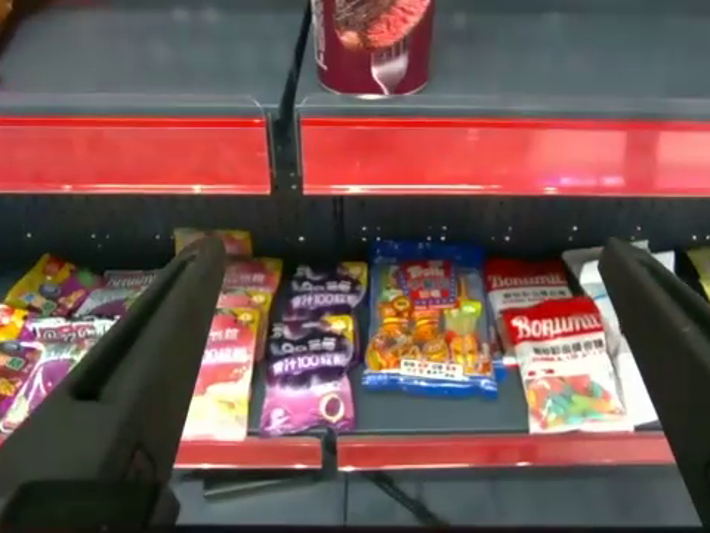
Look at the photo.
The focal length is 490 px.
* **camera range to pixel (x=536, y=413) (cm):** 56.8
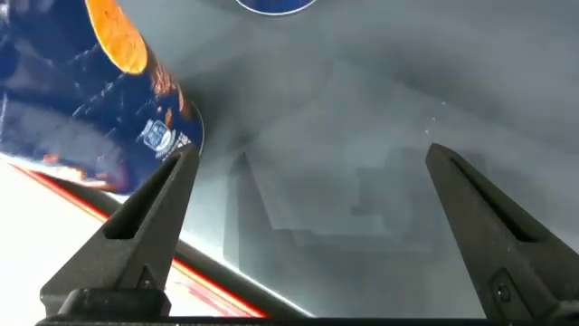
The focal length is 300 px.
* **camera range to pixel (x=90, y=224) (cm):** 16.8
